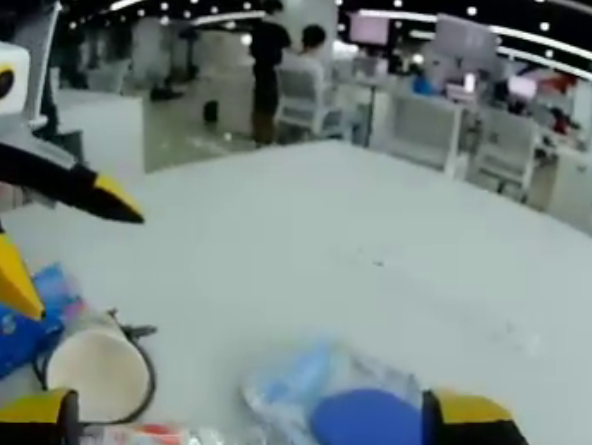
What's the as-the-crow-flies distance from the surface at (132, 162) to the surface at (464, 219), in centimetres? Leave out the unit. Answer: 190.3
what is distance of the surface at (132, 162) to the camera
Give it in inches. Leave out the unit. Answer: 79.4
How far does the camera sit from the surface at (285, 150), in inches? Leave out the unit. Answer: 39.7
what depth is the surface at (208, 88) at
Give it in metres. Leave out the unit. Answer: 4.809
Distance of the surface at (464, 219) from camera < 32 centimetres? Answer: No
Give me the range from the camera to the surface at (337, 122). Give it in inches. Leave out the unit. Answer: 123.4
